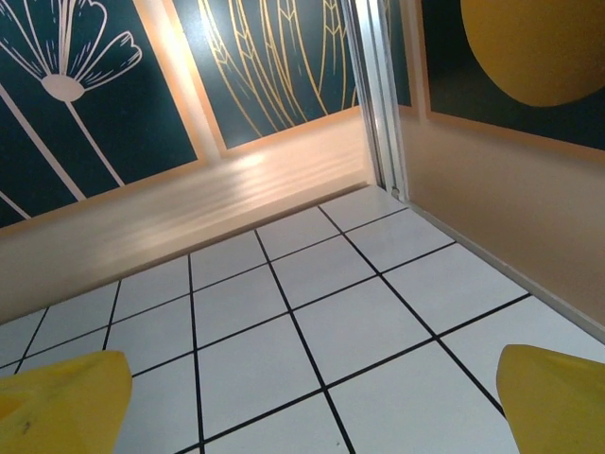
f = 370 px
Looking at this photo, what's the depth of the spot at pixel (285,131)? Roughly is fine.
~21 inches
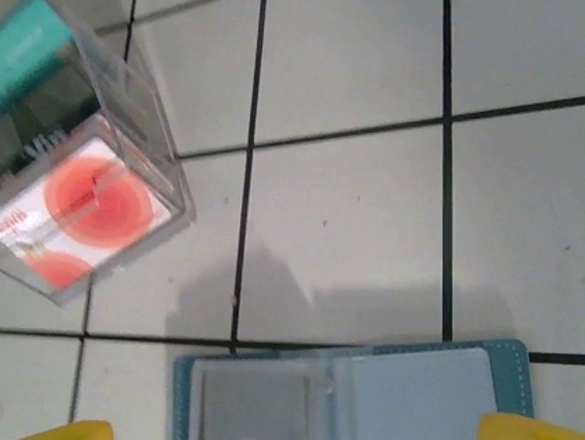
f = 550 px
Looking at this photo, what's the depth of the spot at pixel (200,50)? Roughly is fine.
~13 inches
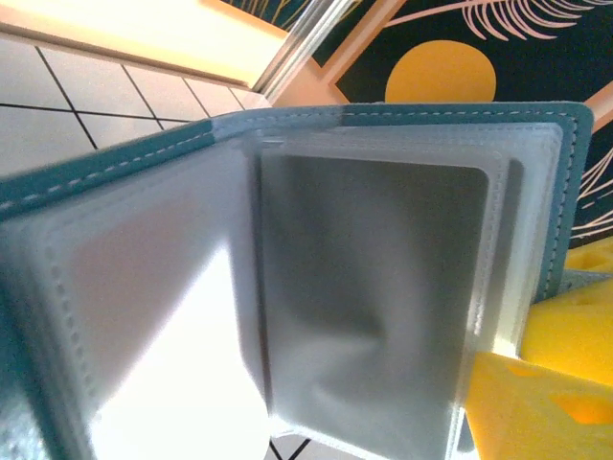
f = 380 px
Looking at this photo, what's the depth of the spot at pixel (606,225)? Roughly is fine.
~21 inches
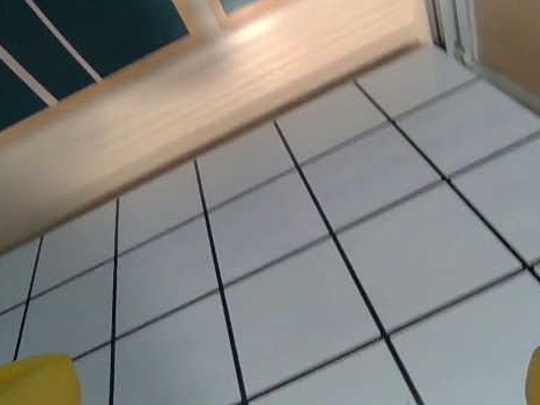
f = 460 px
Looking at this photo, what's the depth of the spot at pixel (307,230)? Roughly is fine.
~15 inches
